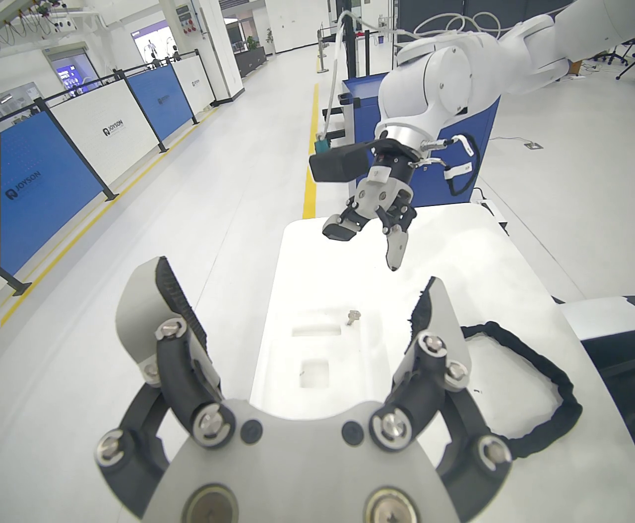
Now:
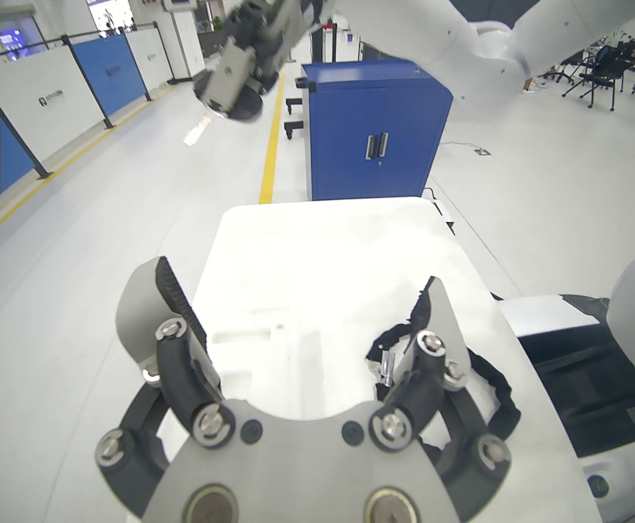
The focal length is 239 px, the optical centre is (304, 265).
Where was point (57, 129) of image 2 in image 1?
[120, 155]
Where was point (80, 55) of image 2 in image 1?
[134, 87]
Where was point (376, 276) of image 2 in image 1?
hidden
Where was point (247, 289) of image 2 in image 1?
[314, 296]
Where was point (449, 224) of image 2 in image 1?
[502, 224]
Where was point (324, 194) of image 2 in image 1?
hidden
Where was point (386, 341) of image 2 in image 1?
hidden
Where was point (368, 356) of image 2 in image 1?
hidden
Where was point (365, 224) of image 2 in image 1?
[419, 232]
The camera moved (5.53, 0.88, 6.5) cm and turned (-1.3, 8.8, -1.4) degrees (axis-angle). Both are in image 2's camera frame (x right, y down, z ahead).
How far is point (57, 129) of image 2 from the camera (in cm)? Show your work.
Same point in image 1: (120, 155)
Lens distortion: too large to triangulate
Estimated depth ≈ 251.6 cm
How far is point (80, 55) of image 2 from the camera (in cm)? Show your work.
Same point in image 1: (134, 87)
Lens distortion: too large to triangulate
Estimated depth ≈ 271.3 cm
